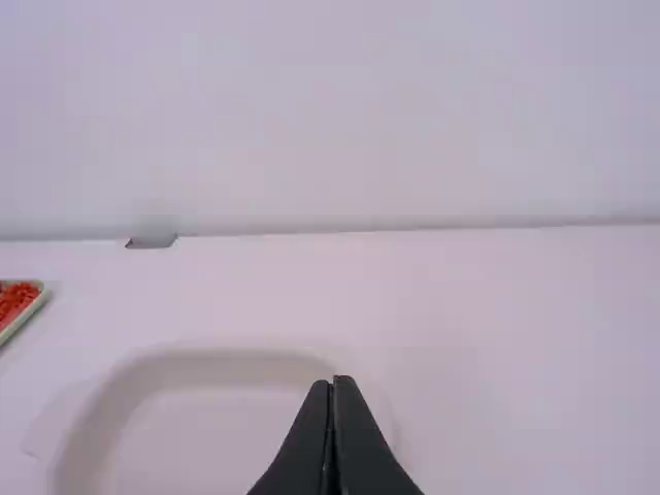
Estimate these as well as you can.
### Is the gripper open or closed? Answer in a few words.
Closed, or nearly so.

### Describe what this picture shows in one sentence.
A dark gripper points over a white surface with a large, shallow white dish on it, and a pale-rimmed tray of something red is partly visible at the left edge.

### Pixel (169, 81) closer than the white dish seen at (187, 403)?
No

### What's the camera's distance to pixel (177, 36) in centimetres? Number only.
46.9

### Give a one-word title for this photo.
Dish

